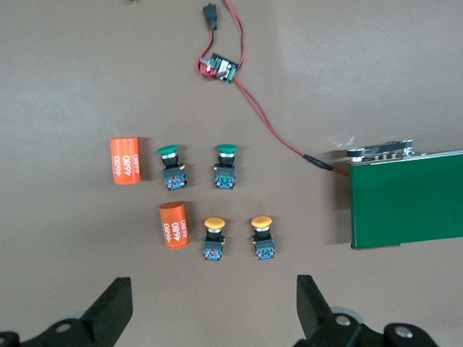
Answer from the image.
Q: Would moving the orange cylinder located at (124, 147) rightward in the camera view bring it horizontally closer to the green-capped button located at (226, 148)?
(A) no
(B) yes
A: B
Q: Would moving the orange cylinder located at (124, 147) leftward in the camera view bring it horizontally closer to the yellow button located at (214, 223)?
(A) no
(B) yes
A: A
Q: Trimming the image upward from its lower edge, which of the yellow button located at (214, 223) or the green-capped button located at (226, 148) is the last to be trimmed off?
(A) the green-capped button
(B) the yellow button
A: A
